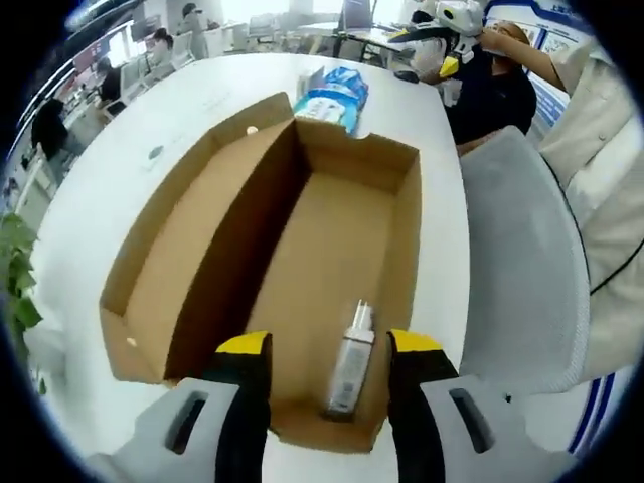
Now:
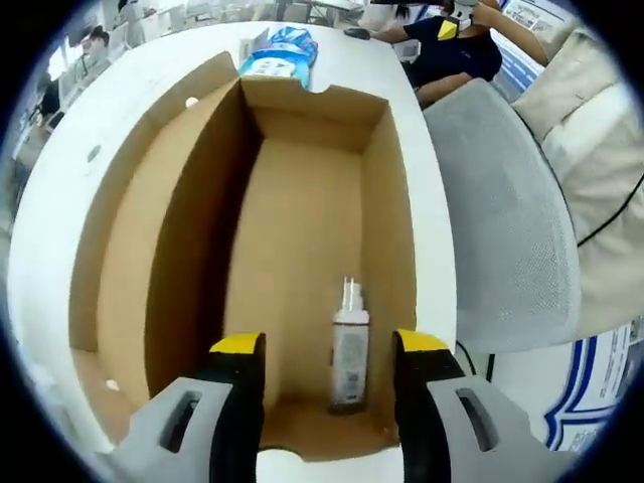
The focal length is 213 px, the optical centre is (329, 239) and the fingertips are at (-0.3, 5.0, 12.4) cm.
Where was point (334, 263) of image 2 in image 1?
[353, 287]
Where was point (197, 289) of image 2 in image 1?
[233, 288]
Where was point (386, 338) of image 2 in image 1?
[384, 354]
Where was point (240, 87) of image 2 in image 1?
[295, 126]
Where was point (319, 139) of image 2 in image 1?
[359, 177]
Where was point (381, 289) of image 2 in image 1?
[388, 313]
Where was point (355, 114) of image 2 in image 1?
[390, 159]
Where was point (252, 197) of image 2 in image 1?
[294, 221]
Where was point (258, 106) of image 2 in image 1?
[308, 143]
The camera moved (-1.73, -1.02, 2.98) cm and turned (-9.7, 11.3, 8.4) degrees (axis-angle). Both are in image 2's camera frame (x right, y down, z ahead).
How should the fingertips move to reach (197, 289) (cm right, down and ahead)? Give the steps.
Match in image 1: (233, 288)
Lens distortion: too large to triangulate
Depth ~ 14.0 cm
Right of the camera ~ -10.3 cm
Down from the camera ~ 3.9 cm
From the fingertips = (right, down, depth) - fingertips = (-10.3, 3.9, 14.0) - (-0.3, 5.0, 12.4) = (-10.0, -1.1, 1.6) cm
Would the fingertips close on that exact spot? no
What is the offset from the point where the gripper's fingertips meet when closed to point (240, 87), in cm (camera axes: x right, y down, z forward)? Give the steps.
Match in image 1: (295, 126)
Lens distortion: too large to triangulate
Depth ~ 15.6 cm
Right of the camera ~ -8.7 cm
Down from the camera ~ -15.0 cm
From the fingertips = (right, down, depth) - fingertips = (-8.7, -15.0, 15.6) - (-0.3, 5.0, 12.4) = (-8.4, -20.0, 3.2) cm
Would the fingertips close on that exact spot? no
